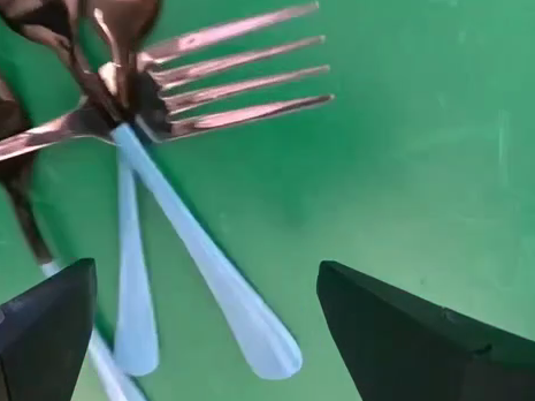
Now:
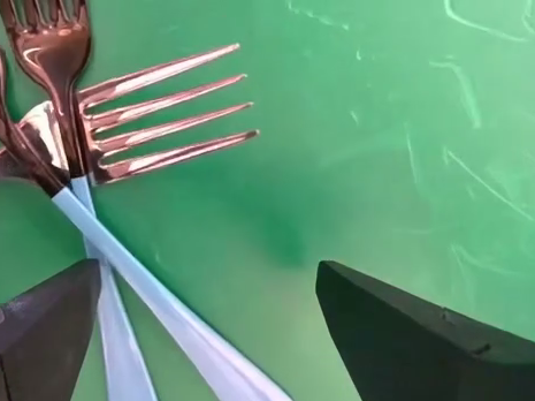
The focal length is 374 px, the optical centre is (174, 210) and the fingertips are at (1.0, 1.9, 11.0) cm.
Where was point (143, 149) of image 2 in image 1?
[209, 107]
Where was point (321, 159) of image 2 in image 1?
[399, 143]
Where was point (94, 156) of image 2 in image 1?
[162, 112]
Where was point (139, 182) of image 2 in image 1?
[204, 139]
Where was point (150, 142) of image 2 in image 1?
[217, 101]
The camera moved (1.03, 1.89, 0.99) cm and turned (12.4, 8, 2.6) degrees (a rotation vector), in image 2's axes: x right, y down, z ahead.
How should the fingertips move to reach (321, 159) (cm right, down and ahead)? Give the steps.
Match in image 1: (399, 143)
Lens distortion: small
With the camera's turn undone = (399, 143) rotated by (-12.4, -8, -2.6) degrees = (329, 218)
Shift in y = 218 - 159 = 59 px
Pixels from centre = 218 - 210 = 8 px
Depth = (focal length * move down - pixels from centre * move ahead) / shift = (374 * 1.89 - 8 * 0.99) / 59 = (706.86 - 7.92) / 59 = 698.94 / 59 = 11.8 cm
Right of the camera = (x - centre x) * depth / focal length = (321 - 174) * 11.8 / 374 = 4.6 cm
Down from the camera = (y - centre y) * depth / focal length = (159 - 210) * 11.8 / 374 = -1.6 cm
Offset = (right, down, depth) - fingertips = (4.6, -1.6, 11.8) - (1.0, 1.9, 11.0) = (3.6, -3.5, 0.8) cm
Is that point where the fingertips would close? no
